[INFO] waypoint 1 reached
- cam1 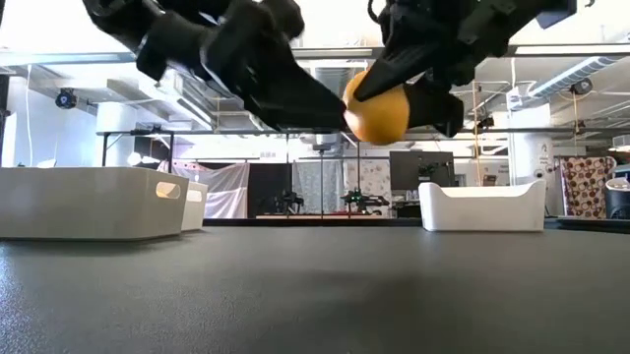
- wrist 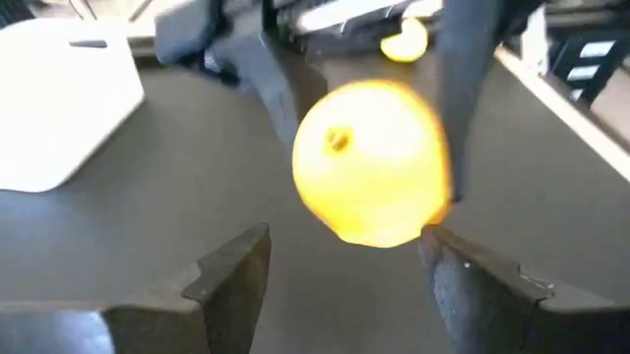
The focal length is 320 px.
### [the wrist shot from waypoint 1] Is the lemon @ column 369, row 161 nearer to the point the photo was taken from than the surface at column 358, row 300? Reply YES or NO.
YES

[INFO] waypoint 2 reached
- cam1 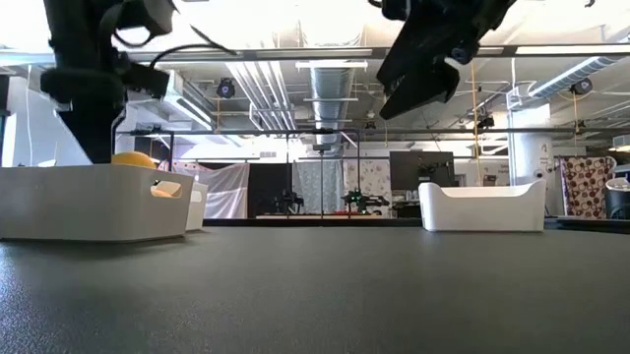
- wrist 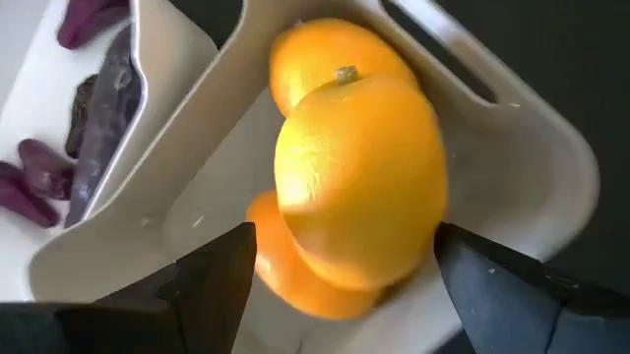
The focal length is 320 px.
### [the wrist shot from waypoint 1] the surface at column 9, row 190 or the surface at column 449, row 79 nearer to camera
The surface at column 449, row 79

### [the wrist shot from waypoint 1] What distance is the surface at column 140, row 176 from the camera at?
About 30.2 cm

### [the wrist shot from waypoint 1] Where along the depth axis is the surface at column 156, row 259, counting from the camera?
About 24.0 cm

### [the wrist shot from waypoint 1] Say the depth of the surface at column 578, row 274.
About 21.9 cm

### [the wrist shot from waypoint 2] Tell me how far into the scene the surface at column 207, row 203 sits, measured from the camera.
About 20.1 cm

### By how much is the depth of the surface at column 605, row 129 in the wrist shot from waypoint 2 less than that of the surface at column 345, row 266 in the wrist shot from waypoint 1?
6.9 cm

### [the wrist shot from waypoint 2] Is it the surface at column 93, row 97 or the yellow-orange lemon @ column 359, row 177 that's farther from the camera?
The surface at column 93, row 97

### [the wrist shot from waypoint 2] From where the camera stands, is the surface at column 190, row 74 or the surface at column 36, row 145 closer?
The surface at column 190, row 74

